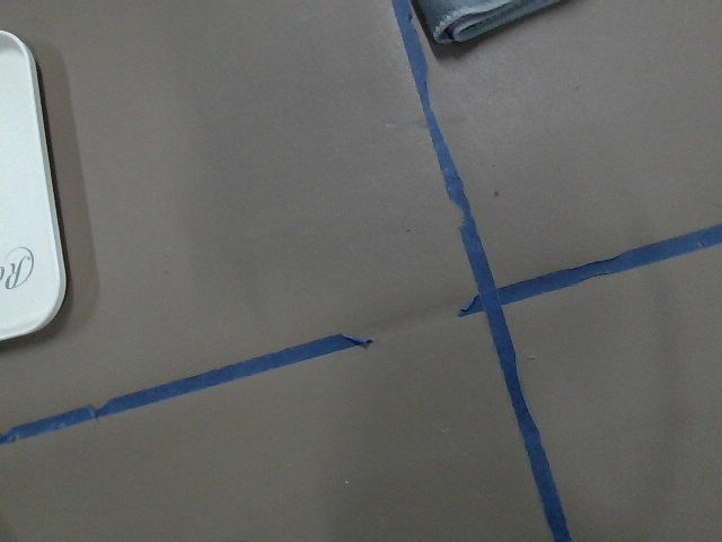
<question>The point at (652, 42): more than 0.55 m from the lens or not?</question>
<answer>No.</answer>
<question>How far away does the point at (67, 260) sit from the point where this was shot, in meters?</question>
<answer>0.360</answer>
<question>Which is nearest the camera out of the point at (96, 130) and the point at (407, 335)?</question>
<answer>point at (407, 335)</answer>
<question>Estimate the distance from the camera to the point at (116, 428). In meters, please.</question>
<answer>0.343</answer>
